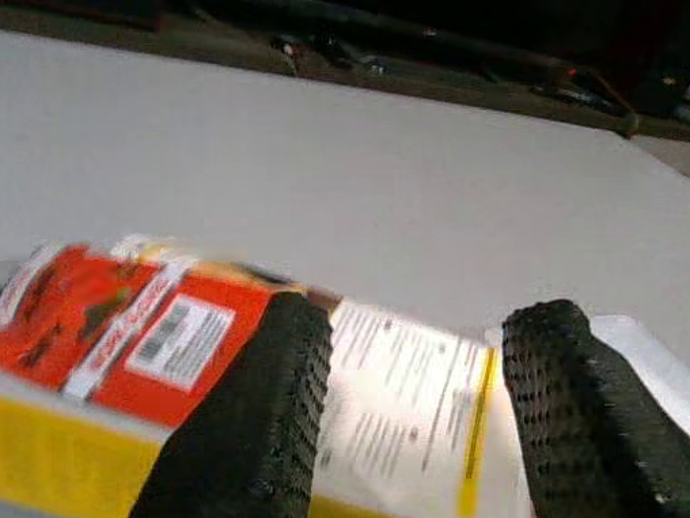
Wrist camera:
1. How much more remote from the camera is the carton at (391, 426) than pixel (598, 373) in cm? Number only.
7.4
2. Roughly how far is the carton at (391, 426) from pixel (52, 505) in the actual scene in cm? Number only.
9.7
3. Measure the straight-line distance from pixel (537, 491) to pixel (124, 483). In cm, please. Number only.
11.0
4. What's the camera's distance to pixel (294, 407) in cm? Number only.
6.9
